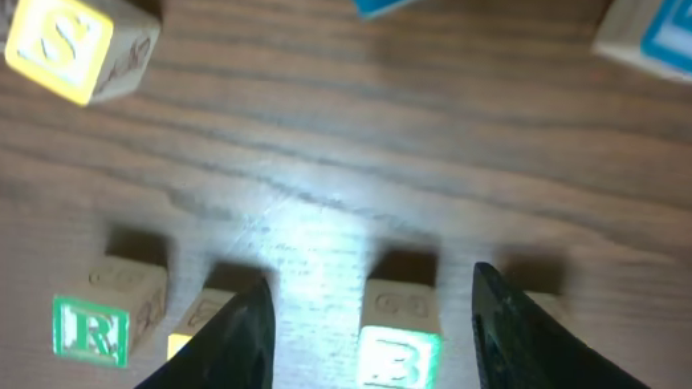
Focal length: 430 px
With the gripper fingers opening to 7 cm, is the small wooden cube located at [106, 313] too wide to fit between them?
(1) No (2) Yes

1

Horizontal centring check: should the small wooden cube located at [106, 313] move left or right, with the camera held still?
(1) left (2) right

2

